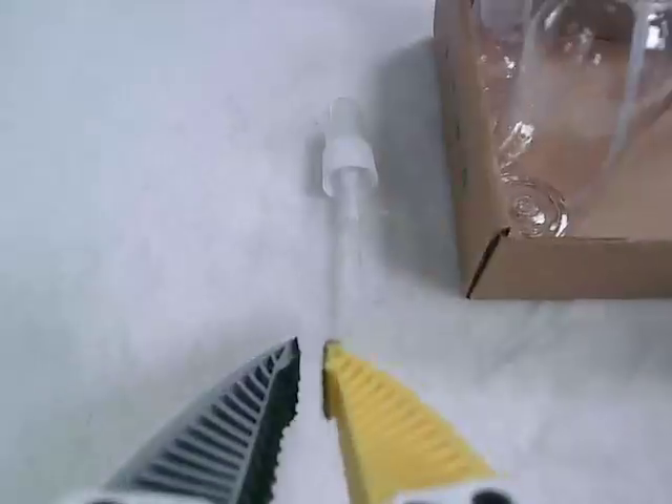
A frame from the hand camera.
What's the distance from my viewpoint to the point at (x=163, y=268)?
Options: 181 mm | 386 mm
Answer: 181 mm
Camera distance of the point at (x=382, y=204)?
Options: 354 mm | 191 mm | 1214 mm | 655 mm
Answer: 191 mm
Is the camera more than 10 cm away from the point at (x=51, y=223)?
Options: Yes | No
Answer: Yes
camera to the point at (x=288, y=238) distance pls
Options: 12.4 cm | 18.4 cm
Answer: 18.4 cm
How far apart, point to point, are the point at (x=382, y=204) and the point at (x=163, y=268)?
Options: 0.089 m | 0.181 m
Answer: 0.089 m
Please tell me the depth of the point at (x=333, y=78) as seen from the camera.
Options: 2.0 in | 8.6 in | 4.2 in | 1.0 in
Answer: 8.6 in
